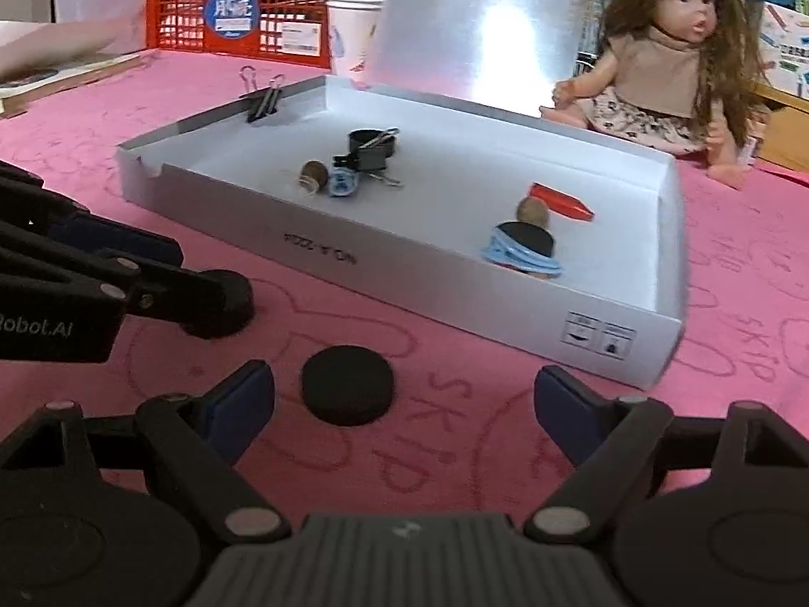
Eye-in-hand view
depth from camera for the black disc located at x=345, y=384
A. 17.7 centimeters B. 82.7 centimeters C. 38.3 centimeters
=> A. 17.7 centimeters
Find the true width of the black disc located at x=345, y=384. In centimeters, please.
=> 3.2 centimeters
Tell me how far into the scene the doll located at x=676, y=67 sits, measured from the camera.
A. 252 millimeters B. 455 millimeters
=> B. 455 millimeters
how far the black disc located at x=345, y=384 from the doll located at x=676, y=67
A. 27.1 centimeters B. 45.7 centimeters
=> B. 45.7 centimeters
